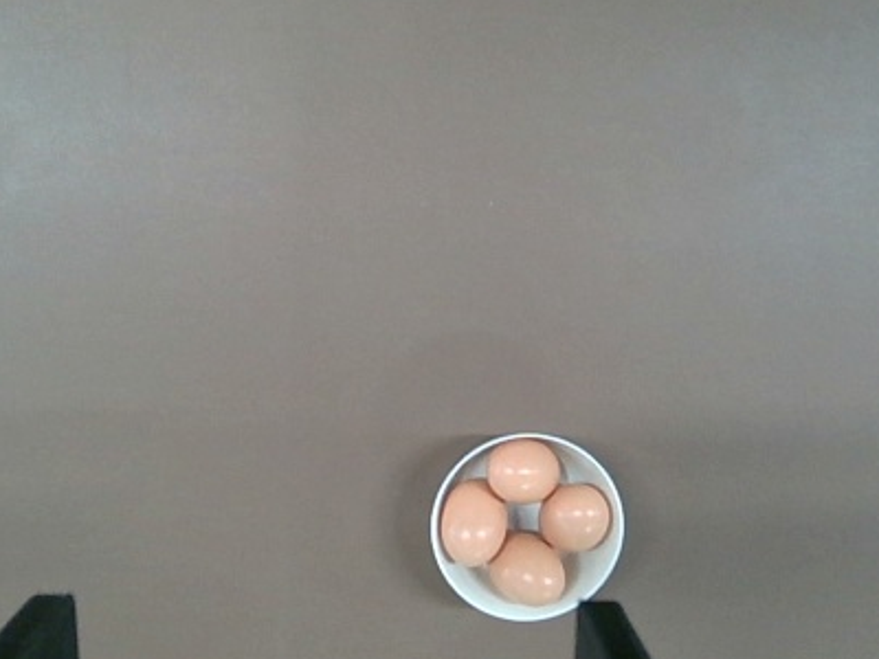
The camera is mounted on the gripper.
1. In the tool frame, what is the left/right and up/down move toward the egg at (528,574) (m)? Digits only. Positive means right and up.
(0.099, -0.144)
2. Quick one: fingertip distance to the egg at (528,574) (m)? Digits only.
0.384
